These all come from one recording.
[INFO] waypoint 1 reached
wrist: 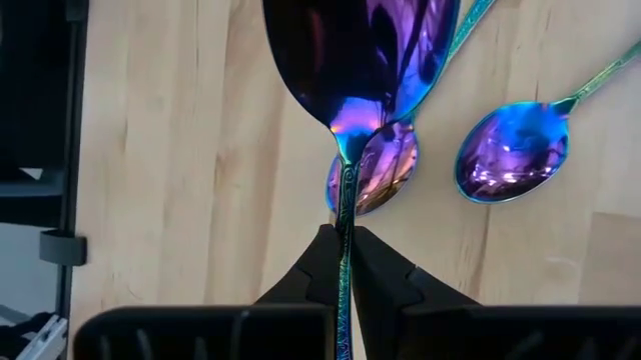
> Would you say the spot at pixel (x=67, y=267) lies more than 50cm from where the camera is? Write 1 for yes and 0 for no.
0
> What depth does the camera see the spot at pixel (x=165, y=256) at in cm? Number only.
26.1
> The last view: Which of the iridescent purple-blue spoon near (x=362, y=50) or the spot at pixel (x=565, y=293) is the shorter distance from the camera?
iridescent purple-blue spoon near (x=362, y=50)
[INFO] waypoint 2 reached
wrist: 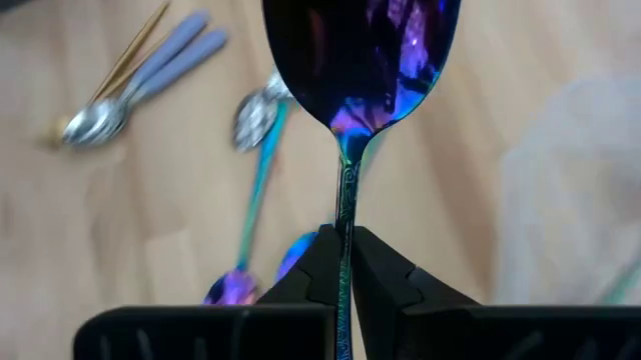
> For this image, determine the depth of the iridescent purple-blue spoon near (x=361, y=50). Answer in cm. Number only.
8.2
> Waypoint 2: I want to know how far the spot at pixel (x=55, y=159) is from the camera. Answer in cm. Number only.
31.2
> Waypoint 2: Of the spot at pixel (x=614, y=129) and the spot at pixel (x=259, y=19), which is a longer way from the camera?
spot at pixel (x=259, y=19)
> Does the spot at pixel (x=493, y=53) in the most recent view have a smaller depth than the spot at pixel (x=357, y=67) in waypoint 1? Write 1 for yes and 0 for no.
0
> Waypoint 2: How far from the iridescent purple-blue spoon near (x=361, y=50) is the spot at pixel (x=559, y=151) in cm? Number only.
22.1
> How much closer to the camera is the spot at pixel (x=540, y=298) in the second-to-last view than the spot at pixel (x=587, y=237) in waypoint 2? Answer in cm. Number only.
4.9
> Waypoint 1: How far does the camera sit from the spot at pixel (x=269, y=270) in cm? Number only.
22.7
